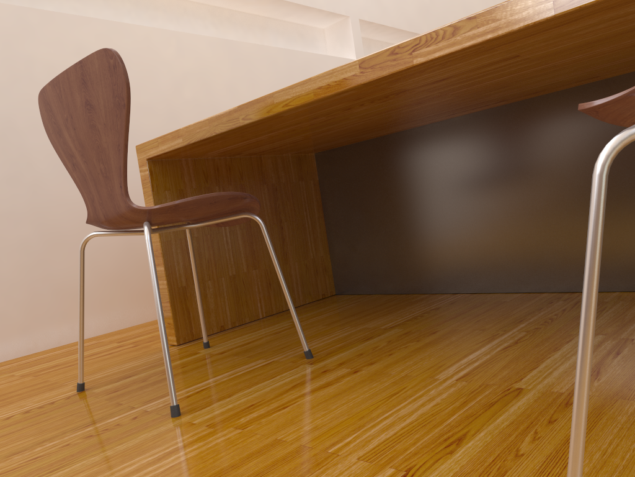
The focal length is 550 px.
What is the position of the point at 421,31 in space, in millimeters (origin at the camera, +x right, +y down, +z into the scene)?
(742, -1463, 3903)

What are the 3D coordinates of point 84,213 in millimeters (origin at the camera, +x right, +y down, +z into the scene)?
(-869, -91, 2052)

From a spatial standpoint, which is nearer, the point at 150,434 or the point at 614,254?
the point at 150,434

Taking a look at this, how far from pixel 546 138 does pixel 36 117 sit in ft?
5.56

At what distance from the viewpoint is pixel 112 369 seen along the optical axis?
146cm

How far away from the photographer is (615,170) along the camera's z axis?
1432mm

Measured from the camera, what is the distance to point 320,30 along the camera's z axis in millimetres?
3442

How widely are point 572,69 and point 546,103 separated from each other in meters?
0.30

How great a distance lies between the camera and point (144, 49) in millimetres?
2287

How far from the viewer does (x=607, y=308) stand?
131 centimetres

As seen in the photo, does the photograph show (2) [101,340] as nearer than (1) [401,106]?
No

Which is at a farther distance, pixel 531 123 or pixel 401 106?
pixel 531 123

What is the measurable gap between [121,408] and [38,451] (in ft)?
0.63

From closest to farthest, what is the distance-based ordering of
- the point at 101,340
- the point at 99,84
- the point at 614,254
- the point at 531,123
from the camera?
the point at 99,84 < the point at 614,254 < the point at 531,123 < the point at 101,340

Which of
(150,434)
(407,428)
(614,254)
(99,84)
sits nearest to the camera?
(407,428)

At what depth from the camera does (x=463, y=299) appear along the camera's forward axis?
1.68 meters

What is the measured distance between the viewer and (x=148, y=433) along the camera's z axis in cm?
94

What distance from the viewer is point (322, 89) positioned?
112cm

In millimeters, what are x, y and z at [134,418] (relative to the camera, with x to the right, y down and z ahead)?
(-344, 337, 1033)

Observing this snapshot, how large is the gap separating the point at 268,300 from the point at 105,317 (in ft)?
2.17

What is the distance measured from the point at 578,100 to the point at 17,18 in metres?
1.86

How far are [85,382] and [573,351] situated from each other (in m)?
1.12

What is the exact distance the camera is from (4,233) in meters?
1.85
